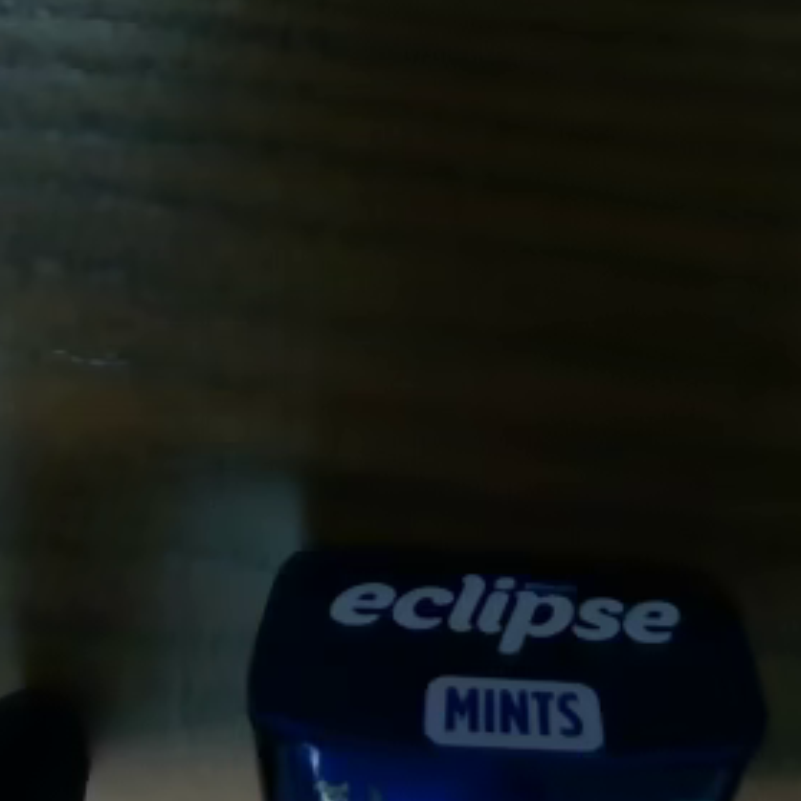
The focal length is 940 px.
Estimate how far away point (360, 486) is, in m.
0.080
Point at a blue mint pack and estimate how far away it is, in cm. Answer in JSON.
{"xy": [509, 719], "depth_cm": 7.1}
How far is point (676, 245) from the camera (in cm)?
7.1
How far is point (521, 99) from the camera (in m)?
0.065
